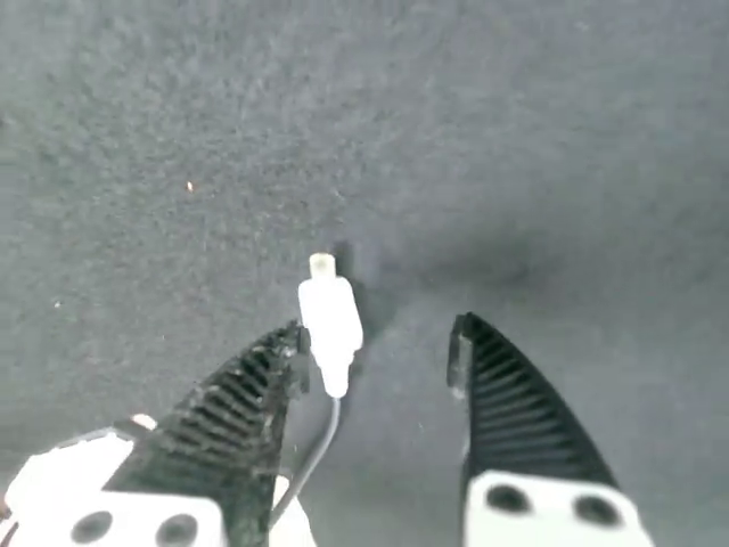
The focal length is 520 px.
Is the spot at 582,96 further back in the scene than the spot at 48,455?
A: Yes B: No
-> B
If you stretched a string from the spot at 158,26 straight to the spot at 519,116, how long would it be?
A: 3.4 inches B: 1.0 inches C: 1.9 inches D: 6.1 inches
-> A
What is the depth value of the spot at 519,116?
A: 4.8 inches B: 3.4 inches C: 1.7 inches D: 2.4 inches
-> A
